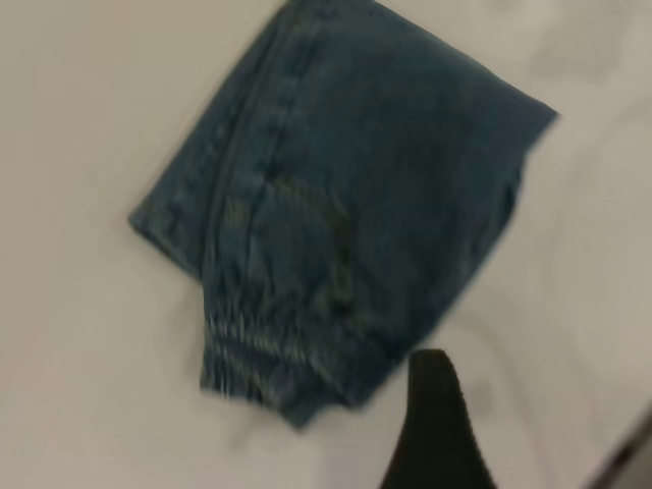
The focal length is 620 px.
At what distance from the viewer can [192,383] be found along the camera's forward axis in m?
0.432

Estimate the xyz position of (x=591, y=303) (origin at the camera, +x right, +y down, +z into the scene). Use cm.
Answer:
(16.8, 3.4, 40.9)

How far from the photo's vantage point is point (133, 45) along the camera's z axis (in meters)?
0.493

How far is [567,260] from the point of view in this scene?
0.415 metres

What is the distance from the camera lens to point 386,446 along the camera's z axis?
40.8cm

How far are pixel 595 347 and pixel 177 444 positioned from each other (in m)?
0.283

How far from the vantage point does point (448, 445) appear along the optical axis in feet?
0.298

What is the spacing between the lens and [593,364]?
0.403 meters

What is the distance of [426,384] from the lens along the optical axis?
4.32 inches

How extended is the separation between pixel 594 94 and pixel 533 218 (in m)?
0.096

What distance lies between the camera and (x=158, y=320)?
44.2 cm

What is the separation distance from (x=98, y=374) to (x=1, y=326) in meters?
0.083

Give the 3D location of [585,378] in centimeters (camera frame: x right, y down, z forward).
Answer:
(16.1, 8.2, 40.2)

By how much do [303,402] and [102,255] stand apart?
0.182 m

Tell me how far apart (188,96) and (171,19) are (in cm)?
6.7

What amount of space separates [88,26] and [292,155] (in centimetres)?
20.7

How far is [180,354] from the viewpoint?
43.6cm

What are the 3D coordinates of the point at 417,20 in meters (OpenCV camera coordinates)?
(0.061, -0.168, 0.458)
